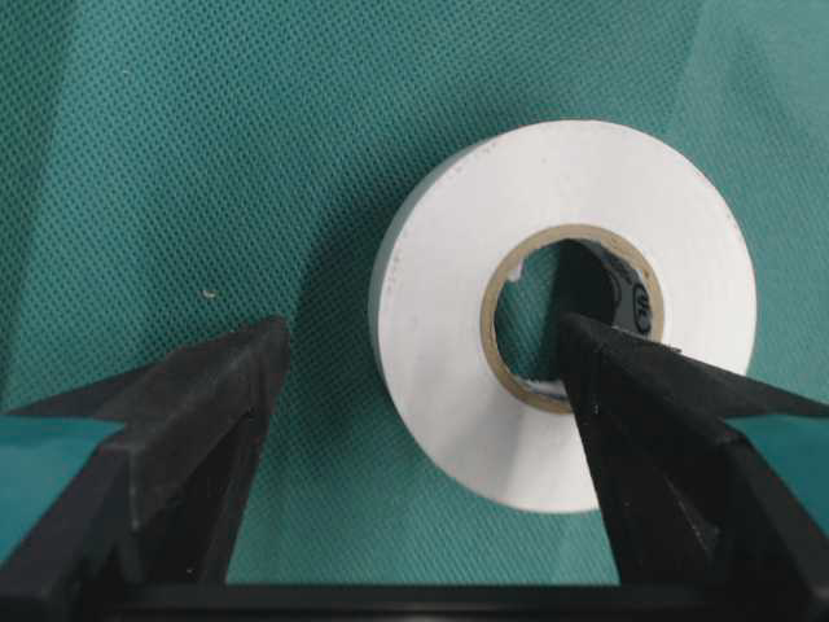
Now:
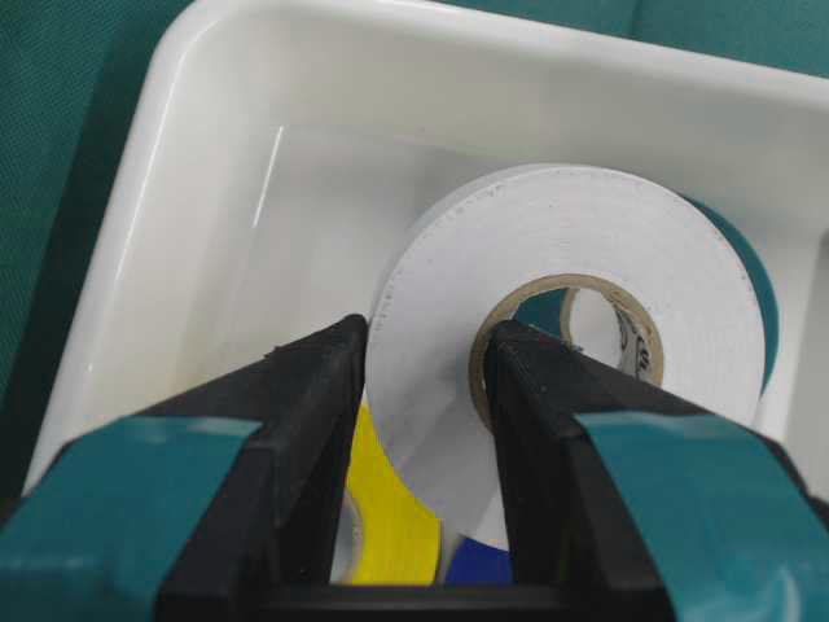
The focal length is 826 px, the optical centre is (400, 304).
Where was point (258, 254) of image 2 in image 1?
out of view
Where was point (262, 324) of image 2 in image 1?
out of view
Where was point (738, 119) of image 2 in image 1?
out of view
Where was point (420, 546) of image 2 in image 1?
out of view
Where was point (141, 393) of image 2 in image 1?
out of view
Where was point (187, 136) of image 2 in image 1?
out of view
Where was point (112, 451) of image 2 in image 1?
on the gripper
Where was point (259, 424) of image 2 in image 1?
on the gripper
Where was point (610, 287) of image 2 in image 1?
moved
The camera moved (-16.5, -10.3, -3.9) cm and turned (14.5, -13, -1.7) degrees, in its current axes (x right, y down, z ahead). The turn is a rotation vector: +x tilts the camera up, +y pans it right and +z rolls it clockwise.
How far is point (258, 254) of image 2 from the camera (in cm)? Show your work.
In image 1: out of view, so can't triangulate
Estimated depth ≈ 23.3 cm
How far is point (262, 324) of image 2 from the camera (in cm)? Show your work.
In image 1: out of view, so can't triangulate
Estimated depth ≈ 23.1 cm
